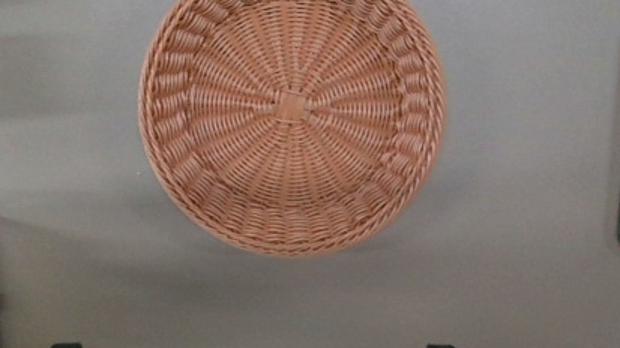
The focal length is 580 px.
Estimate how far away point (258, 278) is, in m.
0.65
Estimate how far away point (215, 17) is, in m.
0.57
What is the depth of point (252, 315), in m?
0.66
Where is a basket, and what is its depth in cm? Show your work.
Position in the image: (293, 93)
Edge pixels: (140, 102), (443, 102)
Span in the image = 443 - 140 = 303 px
Actual span ≈ 29.0 cm
Distance = focal length × actual span / span in the image = 580 × 29.0 / 303 = 55.5 cm
